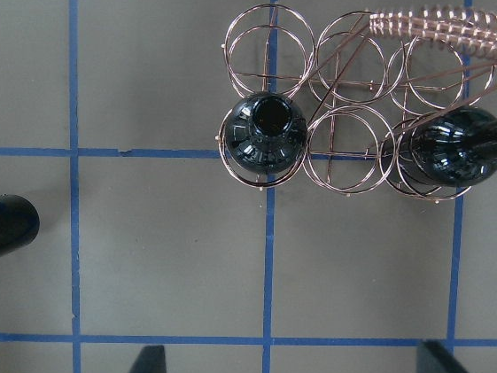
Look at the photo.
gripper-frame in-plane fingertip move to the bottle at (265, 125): 0.8 centimetres left, then 9.6 centimetres up
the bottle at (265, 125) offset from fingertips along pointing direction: 10.3 centimetres
